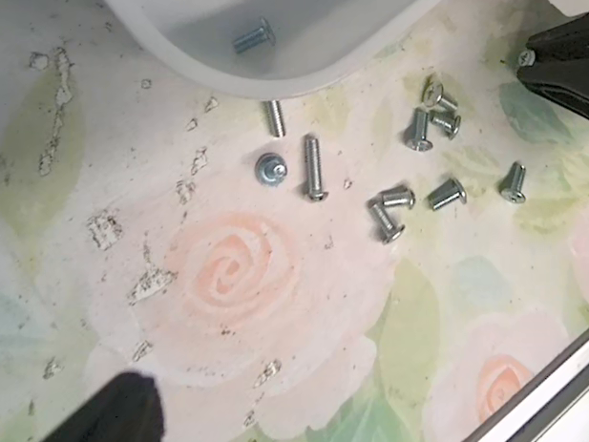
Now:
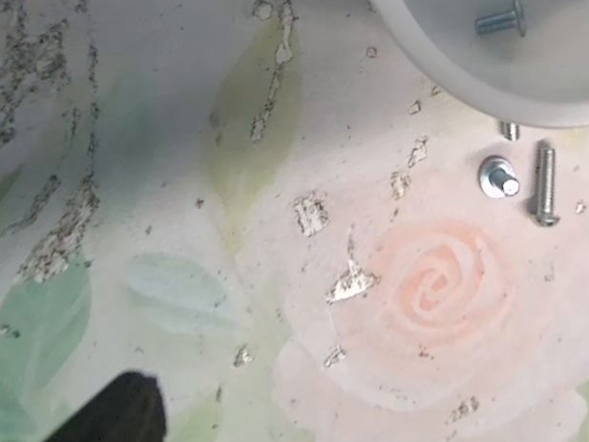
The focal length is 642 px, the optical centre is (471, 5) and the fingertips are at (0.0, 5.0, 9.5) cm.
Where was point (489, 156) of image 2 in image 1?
[263, 154]
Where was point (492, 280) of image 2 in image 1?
[279, 256]
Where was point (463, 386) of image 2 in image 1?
[265, 352]
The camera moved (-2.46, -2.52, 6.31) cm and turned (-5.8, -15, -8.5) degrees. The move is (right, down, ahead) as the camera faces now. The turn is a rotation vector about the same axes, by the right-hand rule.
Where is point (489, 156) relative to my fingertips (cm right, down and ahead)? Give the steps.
In image 1: (263, 154)
Lens distortion: small
With the camera's turn undone = (263, 154) rotated by (5.8, 15, 8.5) degrees = (426, 63)
Parallax in y = 63 - 156 = -93 px
Pixels from centre = 63 - 5 = 58 px
Depth = (focal length · move down - pixels from centre · move ahead) / parallax = (642 · (-2.52) - 58 · 6.31) / (-93) = (-1617.84 - 365.98) / (-93) = -1983.82 / (-93) = 21.3 cm
Right of the camera ≈ 0.6 cm
Down from the camera ≈ 4.7 cm
From the fingertips = (right, down, depth) - fingertips = (0.6, 4.7, 21.3) - (0.0, 5.0, 9.5) = (0.6, -0.3, 11.8) cm
Would the fingertips close on that exact spot? no
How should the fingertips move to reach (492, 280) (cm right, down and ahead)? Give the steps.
In image 1: (279, 256)
Lens distortion: small
With the camera's turn undone = (279, 256) rotated by (5.8, 15, 8.5) degrees = (428, 157)
Parallax in y = 157 - 280 = -123 px
Pixels from centre = 157 - 5 = 152 px
Depth = (focal length · move down - pixels from centre · move ahead) / parallax = (642 · (-2.52) - 152 · 6.31) / (-123) = (-1617.84 - 959.12) / (-123) = -2576.96 / (-123) = 21.0 cm
Right of the camera ≈ 0.7 cm
Down from the camera ≈ 8.4 cm
From the fingertips = (right, down, depth) - fingertips = (0.7, 8.4, 21.0) - (0.0, 5.0, 9.5) = (0.7, 3.4, 11.5) cm
Would the fingertips close on that exact spot? no
